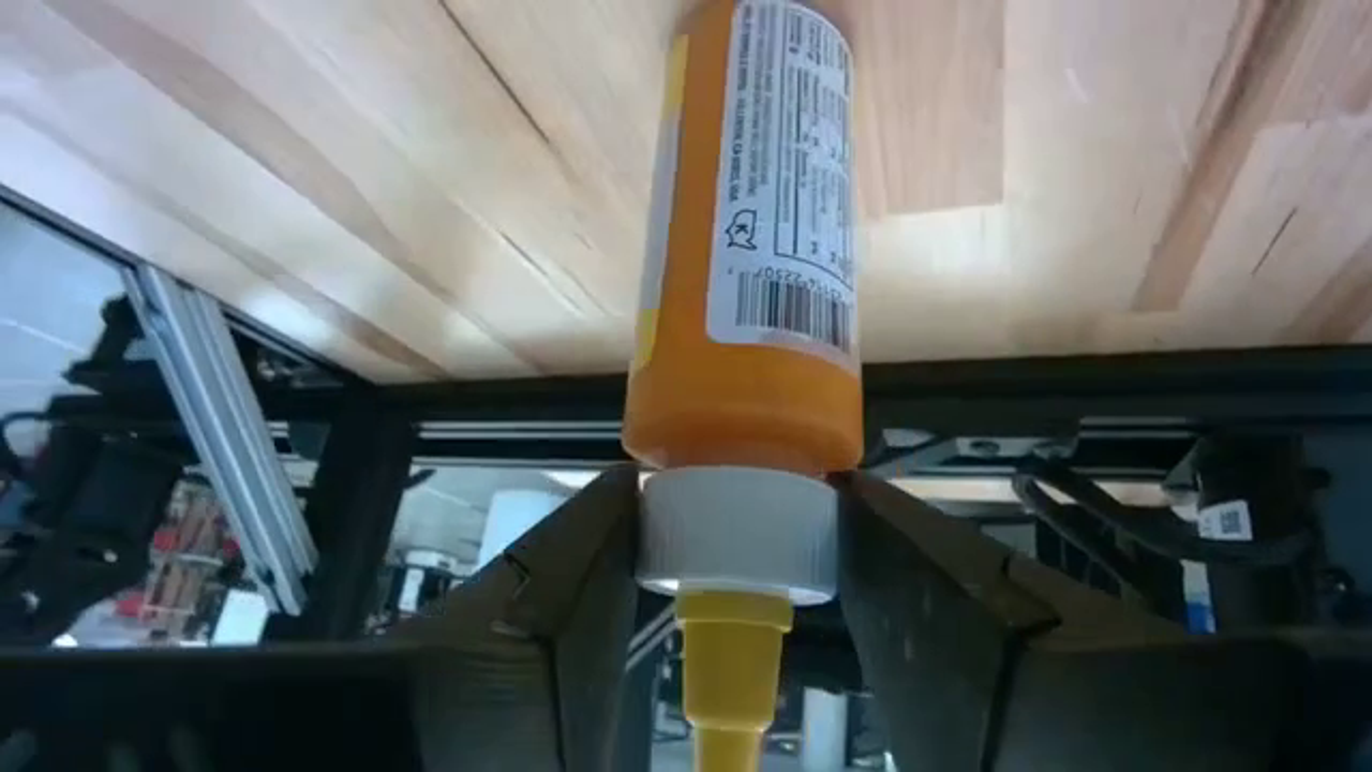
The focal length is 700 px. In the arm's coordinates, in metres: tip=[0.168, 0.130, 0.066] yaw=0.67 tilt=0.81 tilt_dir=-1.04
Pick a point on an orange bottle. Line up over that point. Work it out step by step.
Orange bottle: pixel (755, 236)
Where the gripper would land: (793, 129)
Gap right in the image ≈ -0.005 m
Gap up in the image ≈ 0.027 m (measured in the arm's xy plane; from this camera angle, the point appears below the landing spot)
Image right, in the arm's axes = (cos(yaw), sin(yaw)) = (cos(0.67), sin(0.67)) = (0.784, 0.621)
Image up, in the arm's axes = (-sin(yaw), cos(yaw)) = (-0.621, 0.784)
Move = gap right × image right + gap up × image up = -0.005 × (0.784, 0.621) + 0.027 × (-0.621, 0.784) = (-0.021, 0.018) m
Target = tip + move = (0.168, 0.130) + (-0.021, 0.018) = (0.147, 0.148) m
Distance to move = √((-0.021)² + 0.018²) = 0.028 m
Lined up before the move (within 0.02 m)? 0.028 ≥ 0.02, so no
